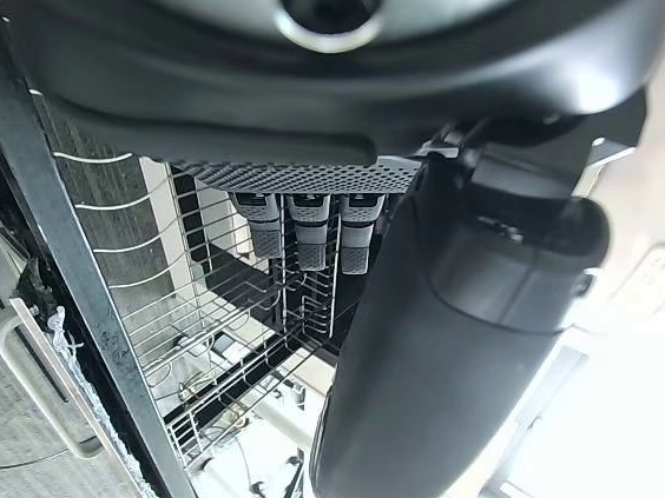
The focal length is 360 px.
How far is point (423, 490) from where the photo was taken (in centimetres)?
8.3

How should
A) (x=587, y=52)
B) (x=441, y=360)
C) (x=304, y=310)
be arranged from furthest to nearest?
(x=304, y=310), (x=441, y=360), (x=587, y=52)

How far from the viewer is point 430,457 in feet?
0.252

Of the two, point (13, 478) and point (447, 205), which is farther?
point (13, 478)

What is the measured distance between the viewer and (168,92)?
2.06 inches

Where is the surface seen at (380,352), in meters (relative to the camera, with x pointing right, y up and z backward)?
(0.010, -0.021, -0.071)

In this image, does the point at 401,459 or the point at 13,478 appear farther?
the point at 13,478

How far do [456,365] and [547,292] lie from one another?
0.069 ft

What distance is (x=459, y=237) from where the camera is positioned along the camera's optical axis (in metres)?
0.058

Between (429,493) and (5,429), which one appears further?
(5,429)

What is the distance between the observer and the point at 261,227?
0.517 feet

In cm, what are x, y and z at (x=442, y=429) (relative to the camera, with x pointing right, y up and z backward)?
(2.3, -3.8, -7.3)

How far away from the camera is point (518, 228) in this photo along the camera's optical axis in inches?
2.21

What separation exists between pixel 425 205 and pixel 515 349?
1.17 inches

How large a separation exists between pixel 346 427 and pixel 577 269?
0.059 meters

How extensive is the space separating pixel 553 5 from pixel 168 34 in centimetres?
4.9

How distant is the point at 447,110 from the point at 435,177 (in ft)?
0.042

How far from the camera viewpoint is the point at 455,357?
6.5 centimetres

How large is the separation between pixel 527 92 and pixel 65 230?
0.814ft

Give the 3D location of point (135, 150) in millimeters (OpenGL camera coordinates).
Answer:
(-33, 16, -61)

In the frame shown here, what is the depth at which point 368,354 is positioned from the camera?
0.074 metres

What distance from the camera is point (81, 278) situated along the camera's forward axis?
229 mm

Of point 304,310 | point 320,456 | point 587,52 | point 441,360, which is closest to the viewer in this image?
point 587,52
